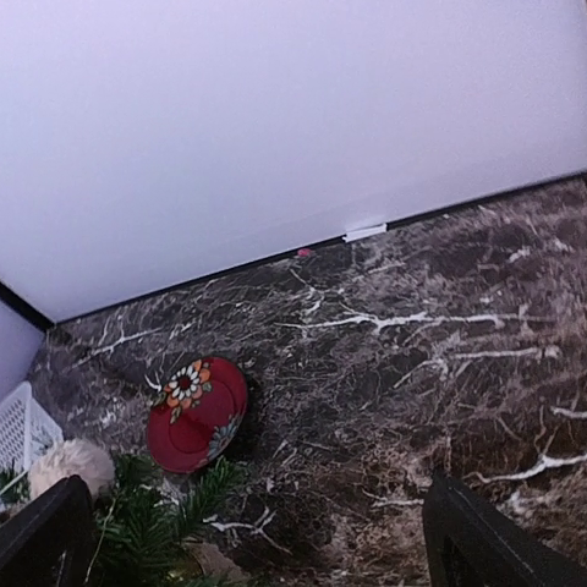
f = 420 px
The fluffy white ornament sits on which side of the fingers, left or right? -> Left, as far as I can tell.
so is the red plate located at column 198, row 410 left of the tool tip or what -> yep
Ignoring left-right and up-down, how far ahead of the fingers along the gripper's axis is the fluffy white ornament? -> 9.9 cm forward.
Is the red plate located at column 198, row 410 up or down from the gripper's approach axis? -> It's down.
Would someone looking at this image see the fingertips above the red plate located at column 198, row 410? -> Nope.
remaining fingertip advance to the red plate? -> Approx. 33.3 cm.
